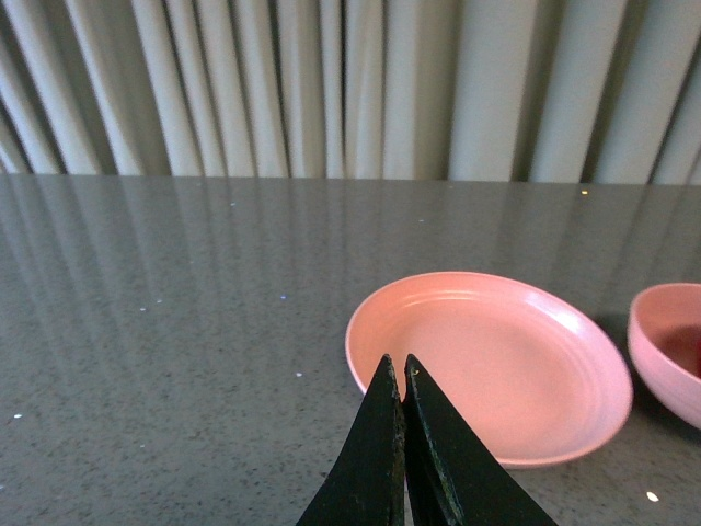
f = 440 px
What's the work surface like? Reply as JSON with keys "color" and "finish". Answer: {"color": "dark grey", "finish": "glossy, speckled"}
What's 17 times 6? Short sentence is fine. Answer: 17 times 6 is 102.
Along the viewing direction, how far away is the point at (54, 132)? No need to be exact. Answer: 69 cm.
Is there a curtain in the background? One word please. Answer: Yes
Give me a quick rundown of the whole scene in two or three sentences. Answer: A pink plate sits on a dark grey speckled surface, with a pink bowl partly cut off at the right edge and something red just visible inside it. Pale pleated curtains hang across the background. The dark pointed tips of the gripper come up from the bottom of the frame, in front of the plate.
